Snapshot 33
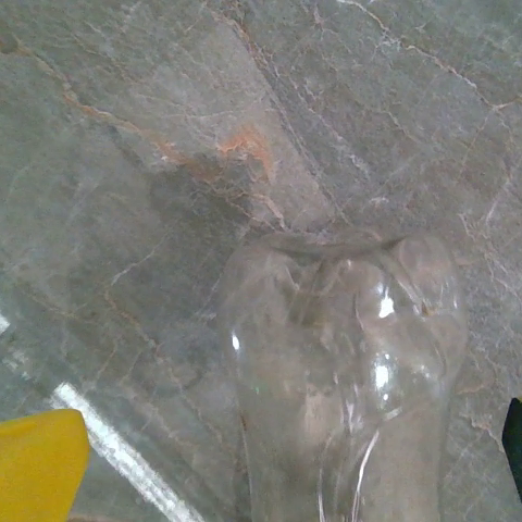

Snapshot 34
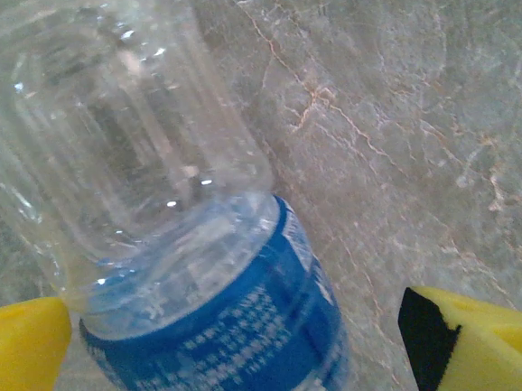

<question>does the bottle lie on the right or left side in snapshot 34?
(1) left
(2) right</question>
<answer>1</answer>
